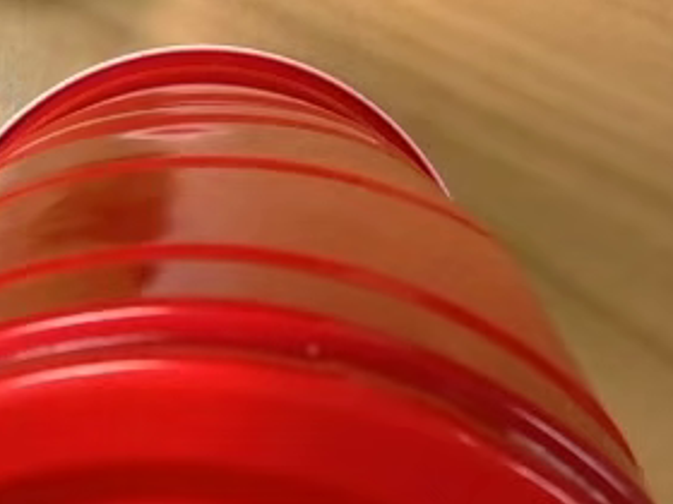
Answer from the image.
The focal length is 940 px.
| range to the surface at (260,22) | 19 centimeters |
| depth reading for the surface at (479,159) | 19 centimeters |
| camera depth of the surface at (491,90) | 19 centimeters |
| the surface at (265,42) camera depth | 19 centimeters |
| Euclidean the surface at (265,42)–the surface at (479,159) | 5 centimeters |
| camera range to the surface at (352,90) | 19 centimeters |
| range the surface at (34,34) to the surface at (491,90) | 9 centimeters |
